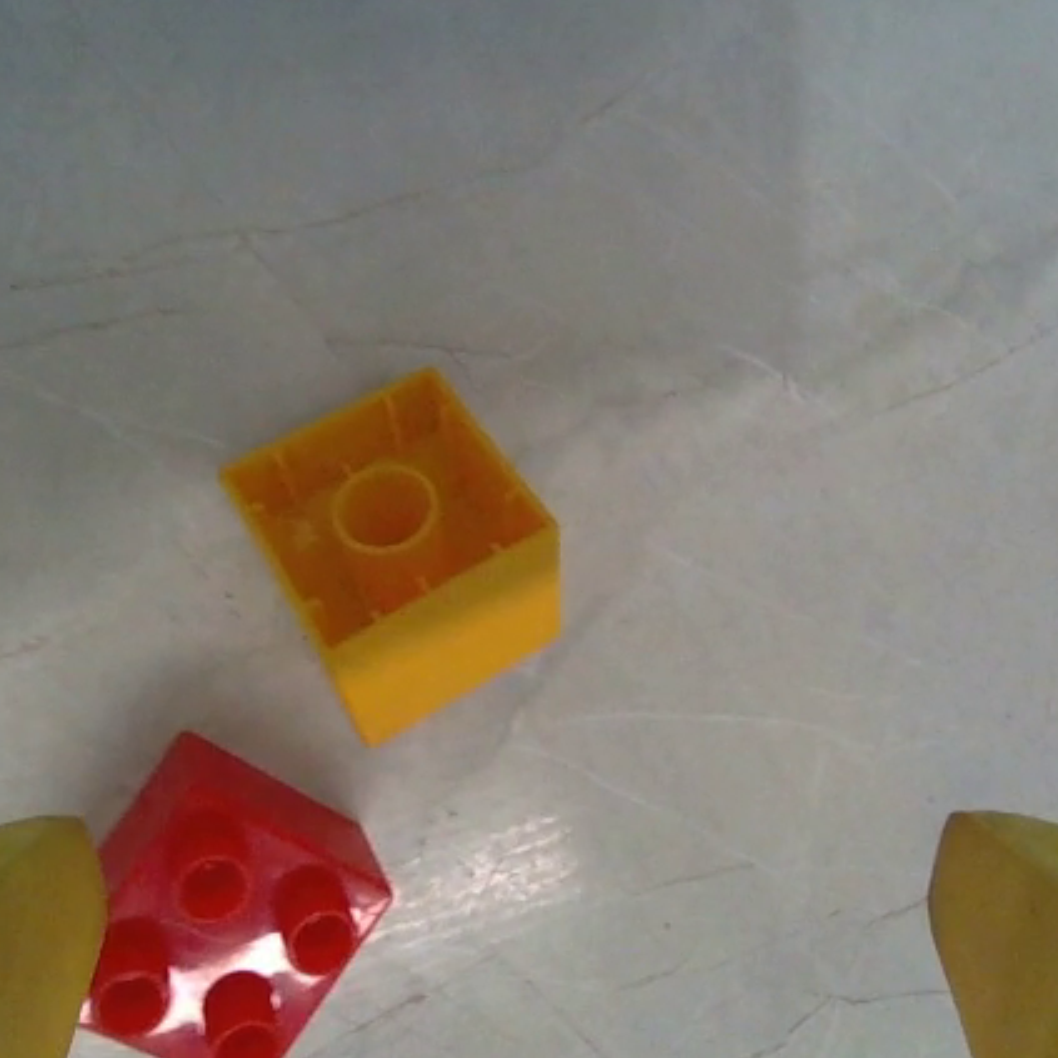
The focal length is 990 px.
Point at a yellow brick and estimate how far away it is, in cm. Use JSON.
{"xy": [411, 549], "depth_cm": 11.7}
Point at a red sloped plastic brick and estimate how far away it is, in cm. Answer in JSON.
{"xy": [251, 891], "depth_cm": 11.8}
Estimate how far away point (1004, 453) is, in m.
0.180
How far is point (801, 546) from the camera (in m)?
0.167
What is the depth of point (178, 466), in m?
0.129
